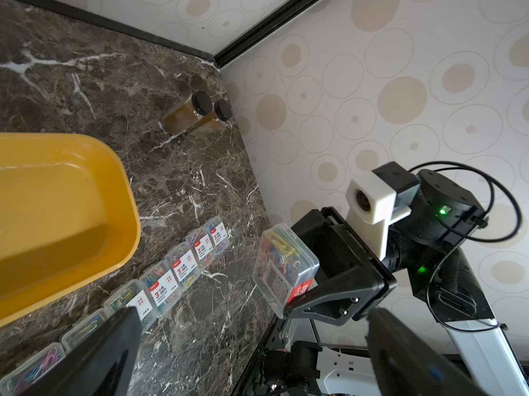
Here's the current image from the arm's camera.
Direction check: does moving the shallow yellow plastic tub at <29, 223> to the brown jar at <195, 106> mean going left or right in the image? Right.
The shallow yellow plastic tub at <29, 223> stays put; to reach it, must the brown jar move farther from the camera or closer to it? Closer.
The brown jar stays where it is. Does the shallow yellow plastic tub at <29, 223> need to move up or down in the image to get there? Up.
